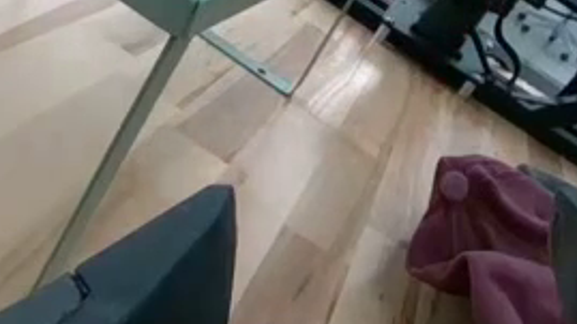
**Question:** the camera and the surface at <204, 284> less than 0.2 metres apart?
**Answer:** Yes

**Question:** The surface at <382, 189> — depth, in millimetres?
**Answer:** 451 millimetres

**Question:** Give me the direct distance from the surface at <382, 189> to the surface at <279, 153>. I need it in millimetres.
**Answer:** 75 millimetres

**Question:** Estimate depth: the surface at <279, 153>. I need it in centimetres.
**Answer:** 42.5 centimetres

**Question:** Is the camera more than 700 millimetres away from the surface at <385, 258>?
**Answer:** No

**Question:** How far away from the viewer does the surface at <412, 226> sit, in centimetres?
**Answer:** 43.9 centimetres

